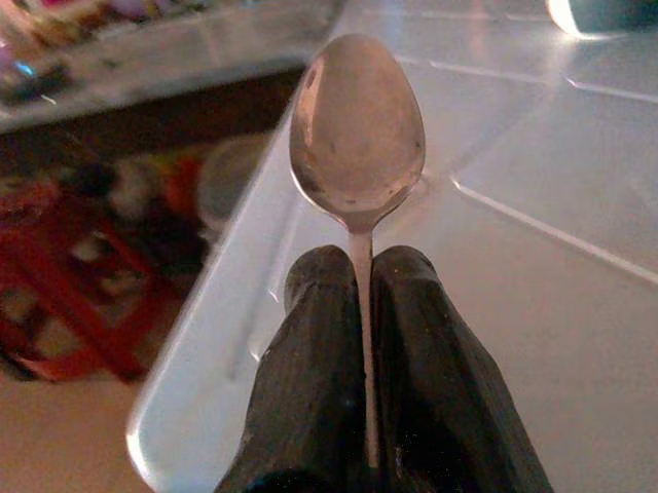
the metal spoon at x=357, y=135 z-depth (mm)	123
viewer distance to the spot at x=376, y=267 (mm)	95
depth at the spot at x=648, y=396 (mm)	103
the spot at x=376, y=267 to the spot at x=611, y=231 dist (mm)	108
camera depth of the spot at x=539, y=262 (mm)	145
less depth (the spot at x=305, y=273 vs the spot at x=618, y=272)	spot at x=305, y=273
